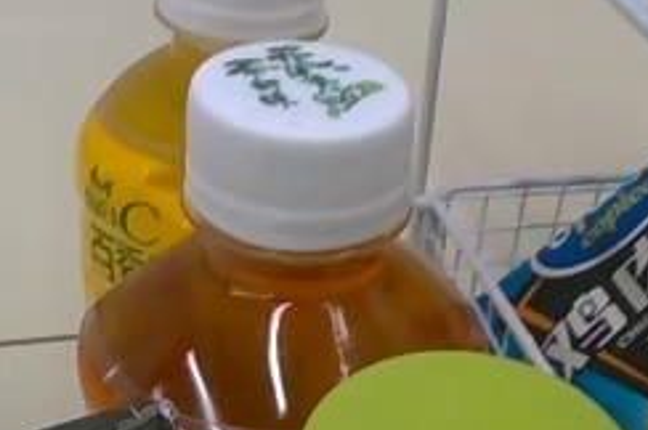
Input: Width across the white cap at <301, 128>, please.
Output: approx. 1.1 inches
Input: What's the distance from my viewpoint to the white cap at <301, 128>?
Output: approx. 5.0 inches
